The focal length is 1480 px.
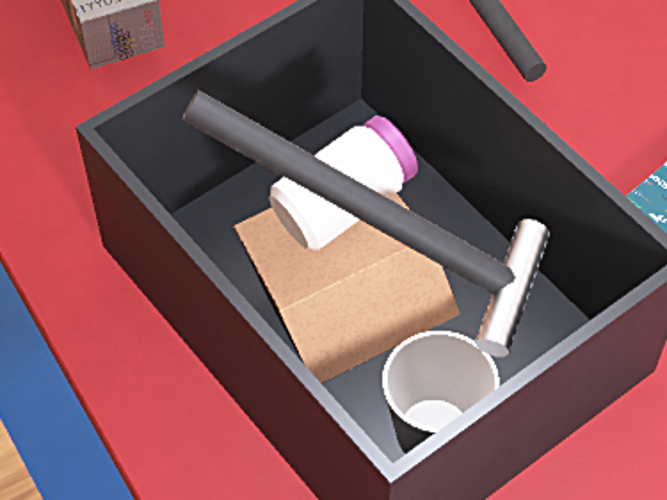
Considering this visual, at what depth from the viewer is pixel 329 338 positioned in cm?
116.2

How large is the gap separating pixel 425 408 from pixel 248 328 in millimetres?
208

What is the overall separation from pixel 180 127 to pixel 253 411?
25.3 cm

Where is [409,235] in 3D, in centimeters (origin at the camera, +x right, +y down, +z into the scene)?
(5.8, -1.1, 111.9)

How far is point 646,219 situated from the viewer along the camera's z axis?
114.4cm

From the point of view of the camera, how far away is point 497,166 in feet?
4.20

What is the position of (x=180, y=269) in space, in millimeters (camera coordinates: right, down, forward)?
(-120, 15, 1167)

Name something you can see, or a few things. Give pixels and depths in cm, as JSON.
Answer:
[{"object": "cup", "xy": [434, 383], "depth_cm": 122.3}, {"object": "box", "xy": [345, 292], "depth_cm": 114.6}, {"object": "hammer", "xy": [392, 219], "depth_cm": 111.4}]

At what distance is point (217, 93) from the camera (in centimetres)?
127.3

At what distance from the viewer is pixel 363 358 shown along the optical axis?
1181 mm

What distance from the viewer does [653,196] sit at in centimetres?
133.6

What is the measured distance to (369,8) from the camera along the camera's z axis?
1.32 metres

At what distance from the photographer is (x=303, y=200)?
1146 mm
